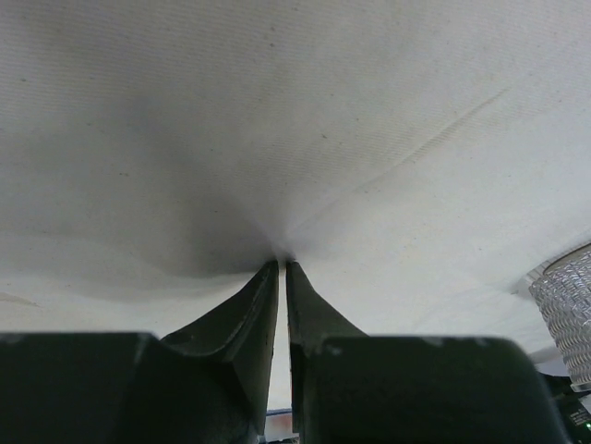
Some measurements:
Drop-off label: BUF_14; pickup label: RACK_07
1. Say how far the cloth at pixel (277, 111) is from pixel (243, 260). Use centimetres. Just the number.
6.7
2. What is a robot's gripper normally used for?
It is used to grasp, hold and move objects.
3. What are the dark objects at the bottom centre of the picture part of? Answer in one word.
Gripper
4. is the cloth at pixel (277, 111) further away than 5 cm from cam
Write 1 for yes and 0 for no.
1
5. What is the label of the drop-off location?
BUF_14
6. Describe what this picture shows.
A dark two-fingered gripper is held over a pale, wrinkled fabric surface, with a silvery textured object at the right edge.
